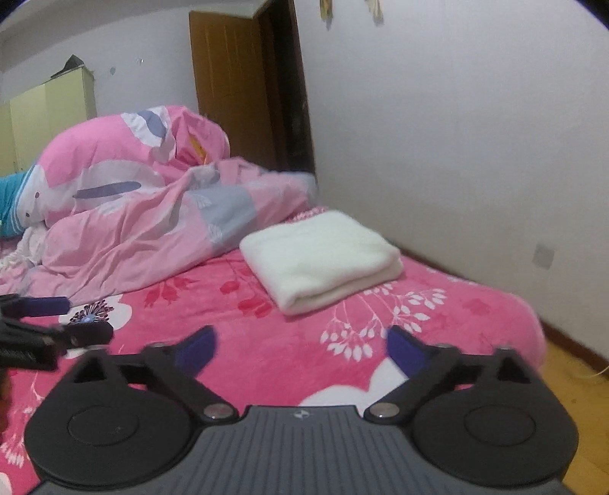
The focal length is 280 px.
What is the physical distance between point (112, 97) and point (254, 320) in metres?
2.51

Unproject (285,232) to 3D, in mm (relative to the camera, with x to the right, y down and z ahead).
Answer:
(-35, -60, 560)

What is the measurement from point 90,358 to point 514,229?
3.936ft

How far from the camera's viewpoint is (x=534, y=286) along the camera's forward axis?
85.4 cm

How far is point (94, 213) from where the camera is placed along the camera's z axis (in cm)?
60.7

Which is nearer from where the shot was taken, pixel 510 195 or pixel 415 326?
pixel 415 326

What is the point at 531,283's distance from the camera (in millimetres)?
865

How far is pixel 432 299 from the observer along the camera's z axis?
0.40 meters

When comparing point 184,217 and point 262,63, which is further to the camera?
point 262,63

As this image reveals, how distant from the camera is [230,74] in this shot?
6.669ft

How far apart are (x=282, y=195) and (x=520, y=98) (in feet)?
2.95

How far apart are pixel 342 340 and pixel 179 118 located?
2.868 feet

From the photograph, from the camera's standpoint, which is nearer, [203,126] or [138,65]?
[203,126]

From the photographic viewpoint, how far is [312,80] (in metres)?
1.62

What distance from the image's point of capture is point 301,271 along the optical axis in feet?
1.39

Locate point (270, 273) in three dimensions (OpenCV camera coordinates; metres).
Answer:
(-0.051, 0.016, 0.451)

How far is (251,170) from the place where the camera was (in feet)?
3.13

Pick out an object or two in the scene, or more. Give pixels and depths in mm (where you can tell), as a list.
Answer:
- cream-white fleecy garment (320,259): 440 mm
- crumpled pink duvet (160,229): 623 mm
- pale yellow wardrobe (50,114)
- brown wooden door (232,84): 2090 mm
- white wall (457,114): 903 mm
